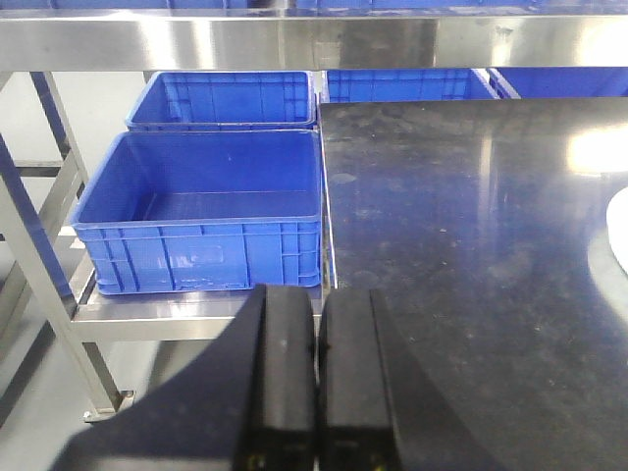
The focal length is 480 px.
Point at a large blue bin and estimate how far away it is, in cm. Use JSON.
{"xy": [399, 83], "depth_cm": 128.0}
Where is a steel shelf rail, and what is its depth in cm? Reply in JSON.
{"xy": [556, 34], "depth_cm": 54.7}
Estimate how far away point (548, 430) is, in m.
0.271
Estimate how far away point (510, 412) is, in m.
0.280
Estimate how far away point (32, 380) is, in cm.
120.1
